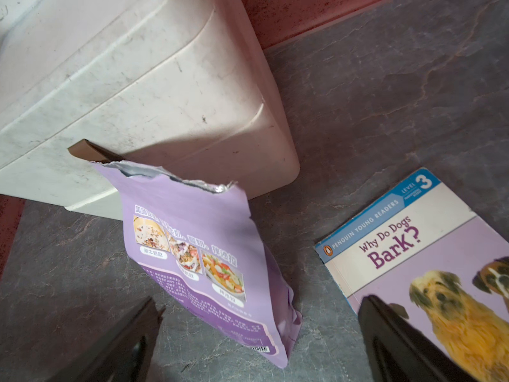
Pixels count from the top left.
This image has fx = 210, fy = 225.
[request] When the white foam drawer box near (149, 77) is dragged toward the photo's centre, which side of it trails, left or right?
[reply] left
[request] To drop the white foam drawer box near (149, 77) out of the shot soonest, which way should the camera pan, left or right?
[reply] right
[request] Is the dog book near (418, 252) more or less of a hazard to an arm working on the left side of the view than to one on the right?
[reply] less
